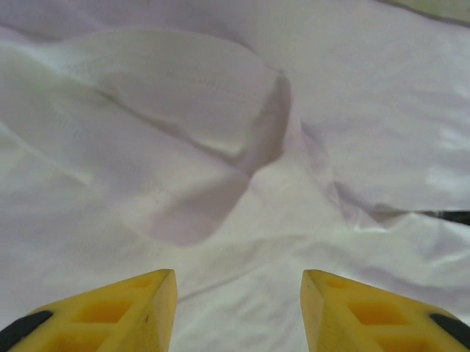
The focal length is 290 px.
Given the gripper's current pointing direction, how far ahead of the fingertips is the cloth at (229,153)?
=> Roughly 8.1 centimetres ahead of the tips.
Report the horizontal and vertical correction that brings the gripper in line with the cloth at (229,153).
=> About 0.6 centimetres left and 0.3 centimetres up.
